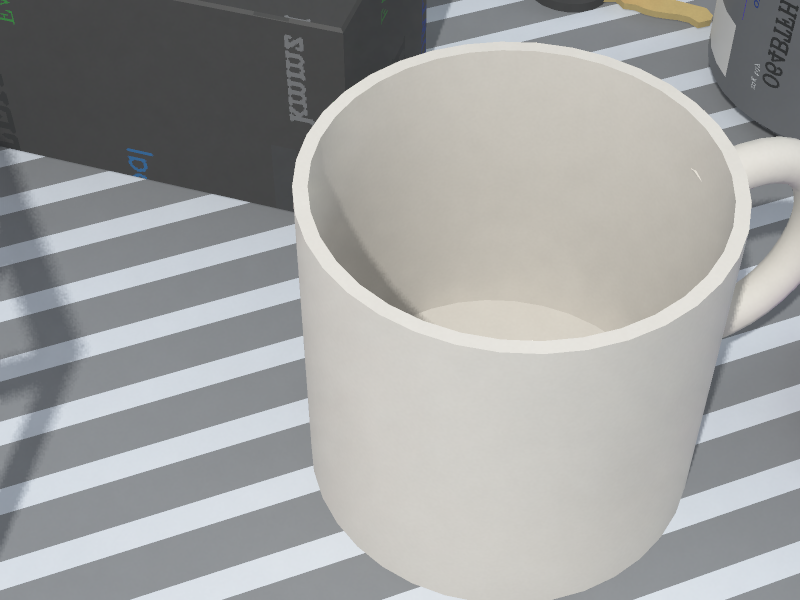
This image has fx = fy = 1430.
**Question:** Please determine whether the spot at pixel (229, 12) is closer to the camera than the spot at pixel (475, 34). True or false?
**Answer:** True.

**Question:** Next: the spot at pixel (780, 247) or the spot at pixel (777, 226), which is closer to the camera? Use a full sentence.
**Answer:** In the depth comparison of the spot at pixel (780, 247) and the spot at pixel (777, 226), the closer one is the spot at pixel (780, 247).

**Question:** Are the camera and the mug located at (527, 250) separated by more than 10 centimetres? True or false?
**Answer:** True.

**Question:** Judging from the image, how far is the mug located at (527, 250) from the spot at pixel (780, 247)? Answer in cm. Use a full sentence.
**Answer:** The straight-line distance between the mug located at (527, 250) and the spot at pixel (780, 247) is 6.0 centimetres.

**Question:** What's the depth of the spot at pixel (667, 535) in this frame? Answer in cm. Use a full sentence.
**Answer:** In camera coordinates, the spot at pixel (667, 535) has a depth of 32.2 centimetres.

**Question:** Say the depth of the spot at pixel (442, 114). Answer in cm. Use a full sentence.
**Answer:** The spot at pixel (442, 114) lies at roughly 31.7 centimetres from the camera.

